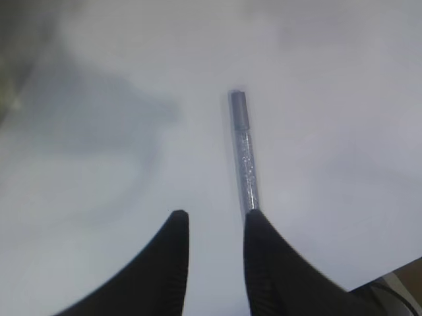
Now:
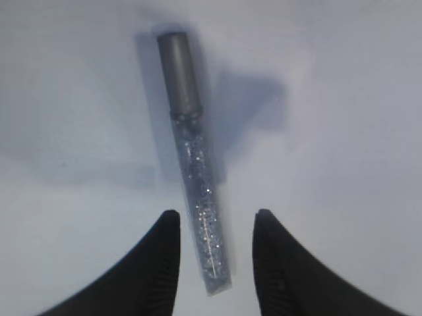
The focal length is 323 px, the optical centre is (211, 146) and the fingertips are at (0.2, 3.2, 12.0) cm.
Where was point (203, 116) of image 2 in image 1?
[249, 129]
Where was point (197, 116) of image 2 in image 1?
[247, 129]
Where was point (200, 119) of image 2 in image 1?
[249, 130]
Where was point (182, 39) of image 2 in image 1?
[243, 94]
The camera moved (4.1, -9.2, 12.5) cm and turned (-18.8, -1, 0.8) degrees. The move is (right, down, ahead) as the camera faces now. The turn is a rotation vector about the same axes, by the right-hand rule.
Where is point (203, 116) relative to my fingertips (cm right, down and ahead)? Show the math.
Match in image 1: (249, 129)
Lens distortion: small
Without the rotation = (249, 129) rotated by (18.8, 1, -0.8) degrees = (257, 16)
Parallax in y = 16 - 116 = -100 px
Pixels from centre = 16 - 146 = -130 px
Depth = (focal length · move down - pixels from centre · move ahead) / parallax = (323 · (-9.2) - (-130) · 12.5) / (-100) = (-2971.6 - (-1625)) / (-100) = -1346.6 / (-100) = 13.5 cm
Right of the camera = (x - centre x) · depth / focal length = (203 - 211) · 13.5 / 323 = -0.3 cm
Down from the camera = (y - centre y) · depth / focal length = (116 - 146) · 13.5 / 323 = -1.3 cm
From the fingertips = (right, down, depth) - fingertips = (-0.3, -1.3, 13.5) - (0.2, 3.2, 12.0) = (-0.5, -4.5, 1.5) cm
Between the fingers? no
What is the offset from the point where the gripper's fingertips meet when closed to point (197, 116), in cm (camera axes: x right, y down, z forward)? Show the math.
Match in image 1: (247, 129)
Lens distortion: small
Without the rotation = (247, 129) rotated by (18.8, 1, -0.8) degrees = (255, 16)
Parallax in y = 16 - 116 = -100 px
Pixels from centre = 16 - 146 = -130 px
Depth = (focal length · move down - pixels from centre · move ahead) / parallax = (323 · (-9.2) - (-130) · 12.5) / (-100) = (-2971.6 - (-1625)) / (-100) = -1346.6 / (-100) = 13.5 cm
Right of the camera = (x - centre x) · depth / focal length = (197 - 211) · 13.5 / 323 = -0.6 cm
Down from the camera = (y - centre y) · depth / focal length = (116 - 146) · 13.5 / 323 = -1.3 cm
From the fingertips = (right, down, depth) - fingertips = (-0.6, -1.3, 13.5) - (0.2, 3.2, 12.0) = (-0.8, -4.5, 1.5) cm
Between the fingers? no
